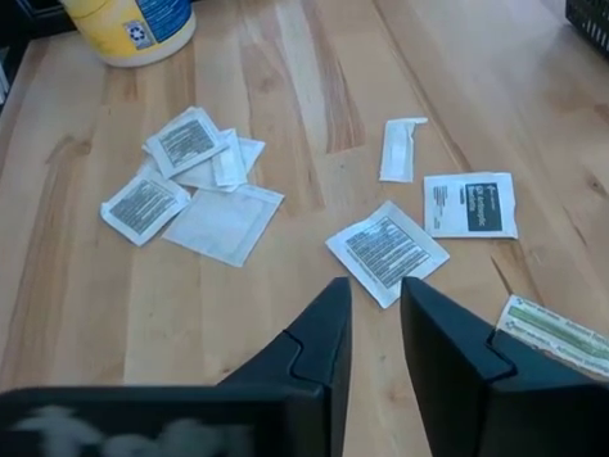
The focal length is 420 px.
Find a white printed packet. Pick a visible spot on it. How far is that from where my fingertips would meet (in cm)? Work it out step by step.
Where the fingertips would meet: pixel (385, 299), depth ≈ 10.9 cm
White printed packet: pixel (386, 249), depth ≈ 25.6 cm
Forward = object depth − fingertip depth = 25.6 − 10.9 = 14.7 cm
Right of the fingertips ≈ 1.4 cm
Down from the fingertips ≈ -0.6 cm
Straight-line distance = √(forward² + right² + down²) = √(14.7² + 1.4² + (-0.6)²) = 14.8 cm
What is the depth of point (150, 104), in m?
0.368
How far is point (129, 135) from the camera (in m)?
0.347
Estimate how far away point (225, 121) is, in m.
0.343
